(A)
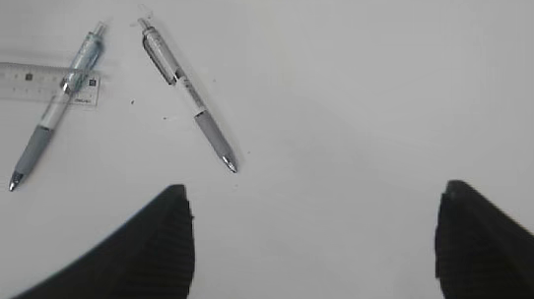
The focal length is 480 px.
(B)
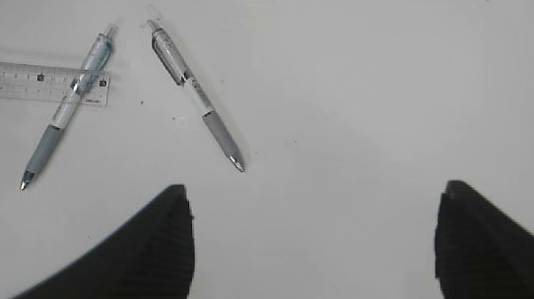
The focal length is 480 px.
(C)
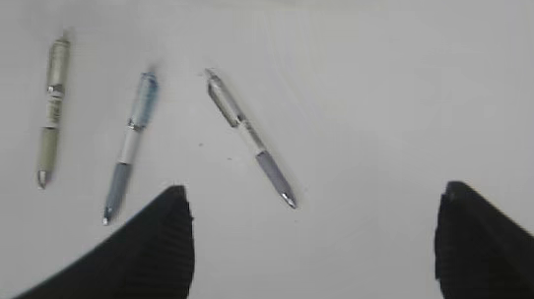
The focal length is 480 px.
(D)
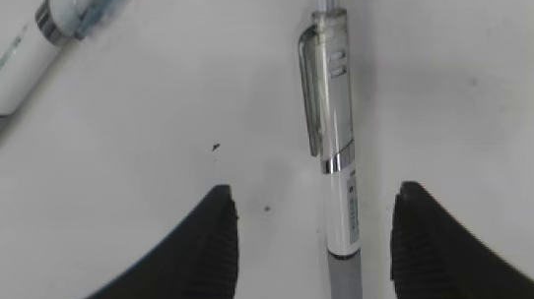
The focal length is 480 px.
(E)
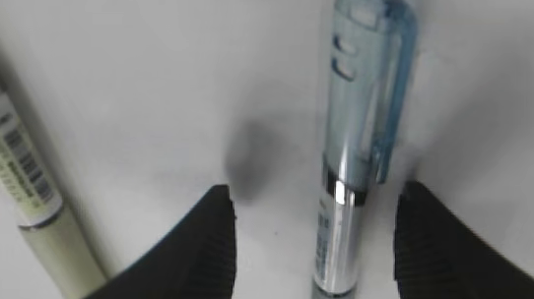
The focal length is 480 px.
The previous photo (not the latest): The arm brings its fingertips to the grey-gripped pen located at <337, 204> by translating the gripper 0.9 cm to the right, 2.8 cm down and 3.4 cm forward.
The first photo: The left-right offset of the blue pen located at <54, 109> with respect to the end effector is 20.1 cm to the left.
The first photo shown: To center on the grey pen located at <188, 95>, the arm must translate left.
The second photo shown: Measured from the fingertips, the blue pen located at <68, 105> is 34.1 cm away.
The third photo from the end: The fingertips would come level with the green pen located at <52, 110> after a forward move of 30.8 cm.
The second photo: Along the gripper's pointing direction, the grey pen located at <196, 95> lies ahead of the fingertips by 26.6 cm.
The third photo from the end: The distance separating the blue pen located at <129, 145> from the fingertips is 35.8 cm.
